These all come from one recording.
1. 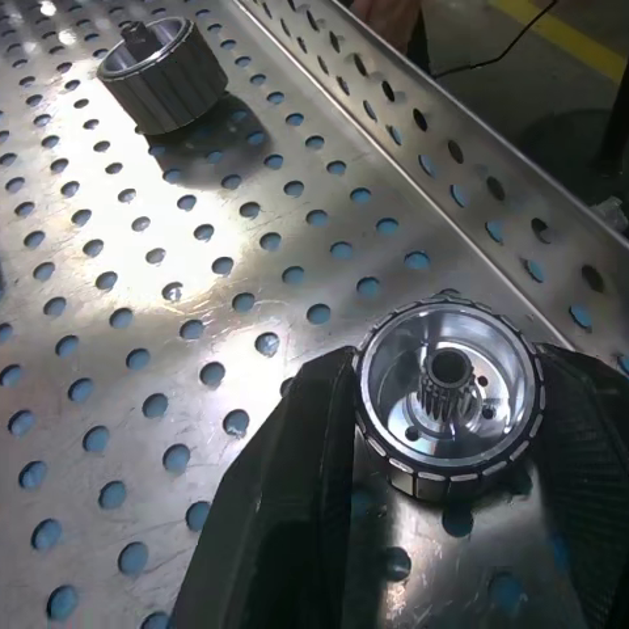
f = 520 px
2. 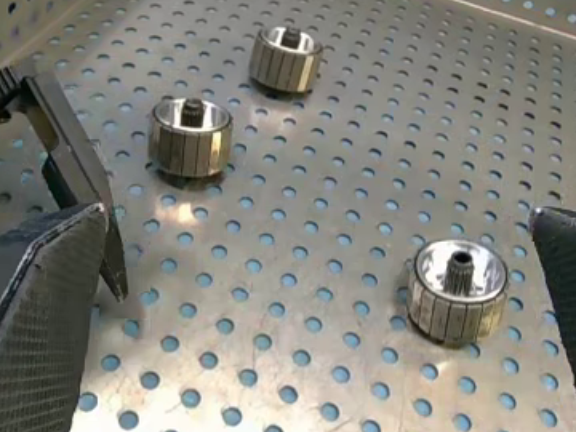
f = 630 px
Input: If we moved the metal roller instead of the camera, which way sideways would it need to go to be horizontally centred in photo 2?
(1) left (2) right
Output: 2
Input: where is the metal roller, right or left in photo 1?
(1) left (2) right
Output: 1
